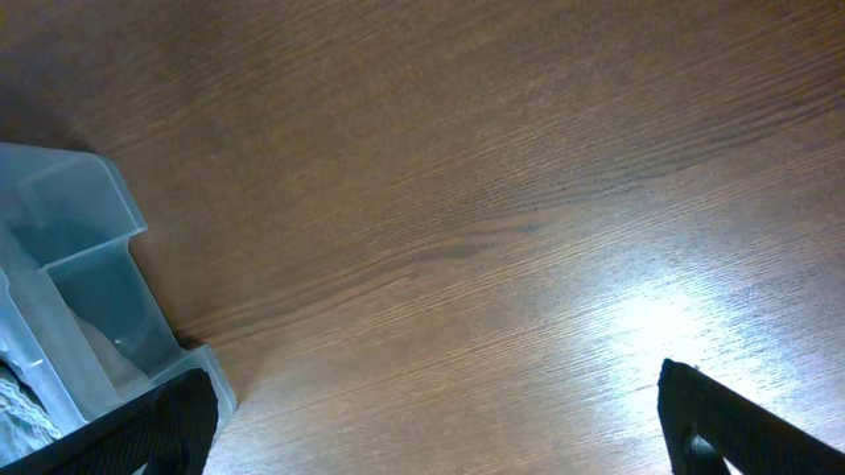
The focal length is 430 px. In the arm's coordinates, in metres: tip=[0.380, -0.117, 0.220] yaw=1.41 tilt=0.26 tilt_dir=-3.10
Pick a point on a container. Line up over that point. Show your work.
Container: pixel (89, 343)
Where the gripper would land: (437, 229)
Gap right in the image ≈ -0.194 m
Gap up in the image ≈ -0.052 m
Image right, in the arm's axes = (cos(yaw), sin(yaw)) = (cos(1.41), sin(1.41)) = (0.160, 0.987)
Image up, in the arm's axes = (-sin(yaw), cos(yaw)) = (-0.987, 0.160)
Move = gap right × image right + gap up × image up = -0.194 × (0.160, 0.987) + (-0.052) × (-0.987, 0.160) = (0.020, -0.200) m
Goal = tip + move = (0.380, -0.117) + (0.020, -0.200) = (0.400, -0.317) m
Distance to move = √(0.020² + (-0.200)²) = 0.201 m
Lined up already (within 0.02 m)? 0.201 ≥ 0.02, so no
